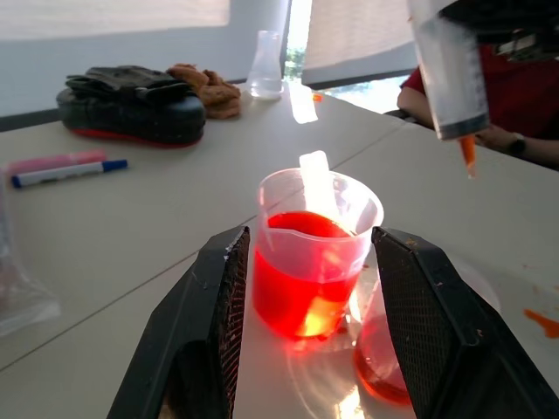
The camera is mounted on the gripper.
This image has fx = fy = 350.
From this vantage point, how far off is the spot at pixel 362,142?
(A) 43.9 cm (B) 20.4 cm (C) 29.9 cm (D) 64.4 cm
(D)
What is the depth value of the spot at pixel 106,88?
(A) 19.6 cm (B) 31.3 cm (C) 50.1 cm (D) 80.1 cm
(C)
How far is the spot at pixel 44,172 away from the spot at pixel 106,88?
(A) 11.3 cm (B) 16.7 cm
(B)
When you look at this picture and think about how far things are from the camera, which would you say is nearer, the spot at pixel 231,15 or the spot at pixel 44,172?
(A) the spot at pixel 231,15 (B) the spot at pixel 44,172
(B)
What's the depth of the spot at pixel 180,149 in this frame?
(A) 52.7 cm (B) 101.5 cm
(A)
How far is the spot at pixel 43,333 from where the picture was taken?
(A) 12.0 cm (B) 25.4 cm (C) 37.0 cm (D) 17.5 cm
(B)
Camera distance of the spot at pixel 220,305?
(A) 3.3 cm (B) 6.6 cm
(B)
